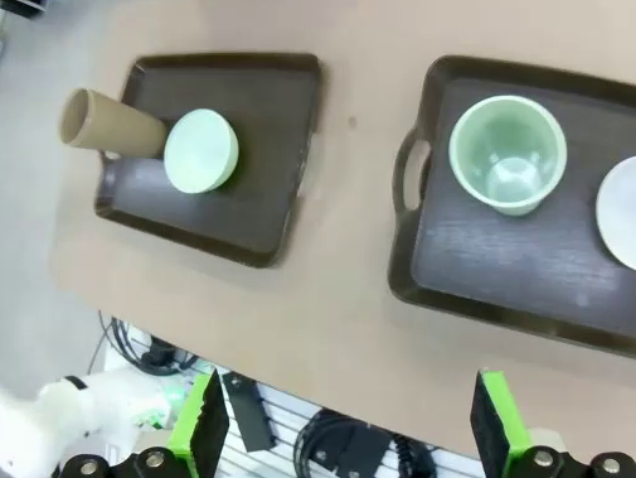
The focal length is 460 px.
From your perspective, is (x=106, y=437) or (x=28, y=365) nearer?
(x=106, y=437)

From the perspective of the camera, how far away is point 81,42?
223.8cm

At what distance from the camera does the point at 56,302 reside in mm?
2180

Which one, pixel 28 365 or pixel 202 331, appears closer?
pixel 202 331

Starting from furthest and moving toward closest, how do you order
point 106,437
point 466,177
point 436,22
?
point 106,437 > point 436,22 > point 466,177

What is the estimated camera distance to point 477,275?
1.580ft

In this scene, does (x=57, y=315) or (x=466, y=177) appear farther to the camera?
(x=57, y=315)

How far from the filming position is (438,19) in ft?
1.702

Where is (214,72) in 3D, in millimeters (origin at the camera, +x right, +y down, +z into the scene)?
(-159, -254, 661)

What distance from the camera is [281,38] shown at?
2.024 ft

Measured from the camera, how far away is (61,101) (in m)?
2.270

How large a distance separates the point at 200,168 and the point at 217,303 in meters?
0.189

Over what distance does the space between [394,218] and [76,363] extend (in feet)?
7.107

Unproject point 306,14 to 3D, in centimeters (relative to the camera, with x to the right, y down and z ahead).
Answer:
(-1.9, -32.0, 60.3)

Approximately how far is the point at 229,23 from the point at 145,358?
2.051ft

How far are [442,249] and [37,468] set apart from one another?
64.3 centimetres

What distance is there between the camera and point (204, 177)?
1.936ft

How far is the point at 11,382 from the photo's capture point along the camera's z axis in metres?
2.438

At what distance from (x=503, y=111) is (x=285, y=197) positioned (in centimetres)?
31.8

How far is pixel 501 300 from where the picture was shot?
468 mm

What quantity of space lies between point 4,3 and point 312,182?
10.148 feet

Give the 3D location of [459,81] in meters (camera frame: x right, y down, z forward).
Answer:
(0.163, -0.186, 0.500)

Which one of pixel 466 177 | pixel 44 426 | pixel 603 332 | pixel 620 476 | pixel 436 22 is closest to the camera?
pixel 620 476
